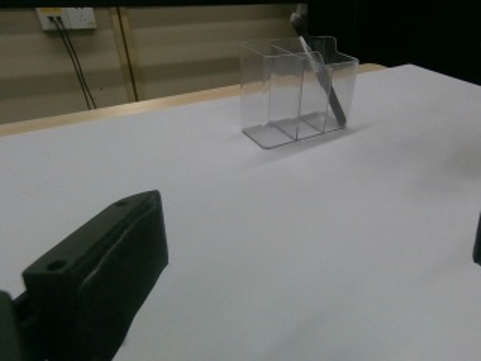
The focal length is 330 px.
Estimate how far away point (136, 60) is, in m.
1.37
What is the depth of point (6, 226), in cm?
24.1
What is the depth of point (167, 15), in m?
1.36
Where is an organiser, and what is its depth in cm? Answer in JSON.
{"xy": [296, 72], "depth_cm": 33.0}
